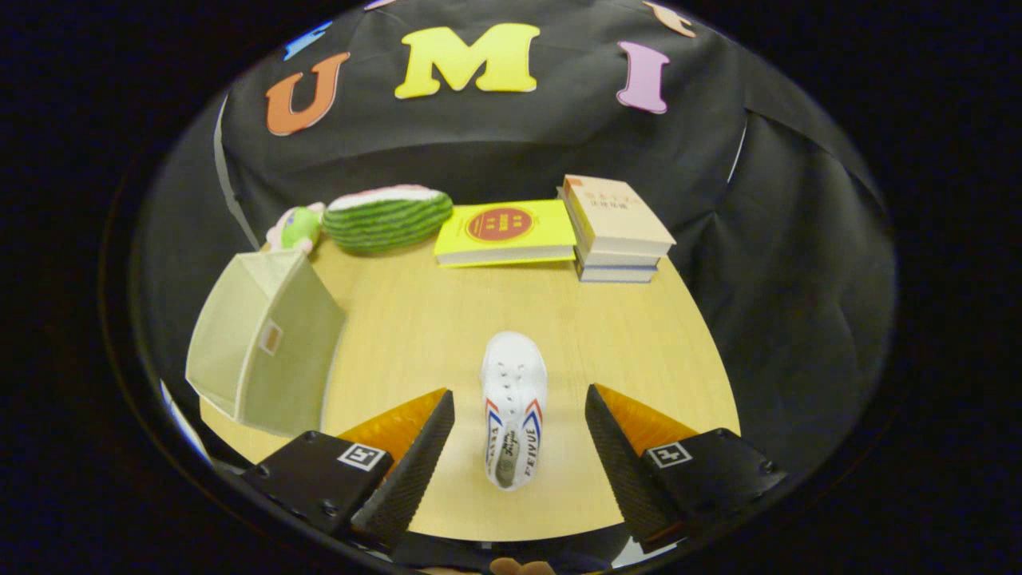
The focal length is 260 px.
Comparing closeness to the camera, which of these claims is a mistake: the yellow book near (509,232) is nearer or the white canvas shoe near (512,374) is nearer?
the yellow book is nearer
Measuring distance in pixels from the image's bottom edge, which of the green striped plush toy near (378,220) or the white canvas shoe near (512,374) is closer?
the white canvas shoe
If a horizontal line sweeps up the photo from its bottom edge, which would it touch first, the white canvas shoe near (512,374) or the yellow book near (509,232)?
the white canvas shoe
